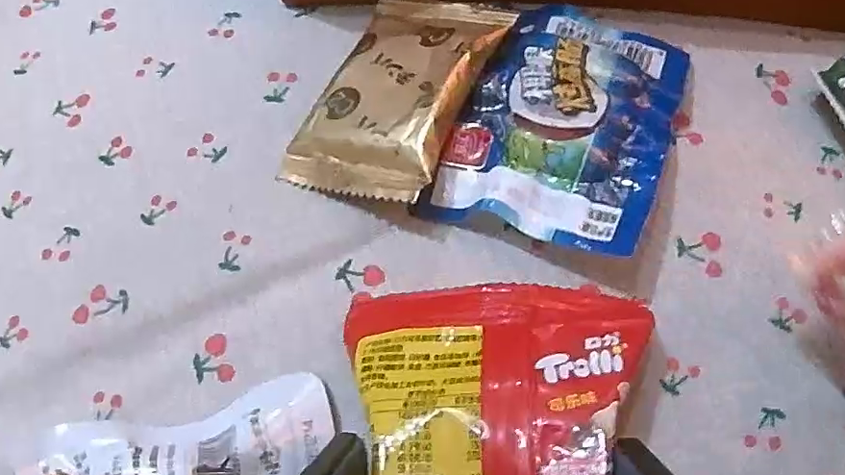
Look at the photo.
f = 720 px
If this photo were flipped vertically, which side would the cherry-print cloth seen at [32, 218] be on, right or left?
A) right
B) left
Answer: B
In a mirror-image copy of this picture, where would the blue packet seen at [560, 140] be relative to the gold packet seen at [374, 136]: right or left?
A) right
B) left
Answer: B
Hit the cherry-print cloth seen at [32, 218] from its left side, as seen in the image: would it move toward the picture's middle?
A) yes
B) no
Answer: A
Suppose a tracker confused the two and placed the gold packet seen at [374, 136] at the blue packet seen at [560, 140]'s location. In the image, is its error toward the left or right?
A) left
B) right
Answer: B
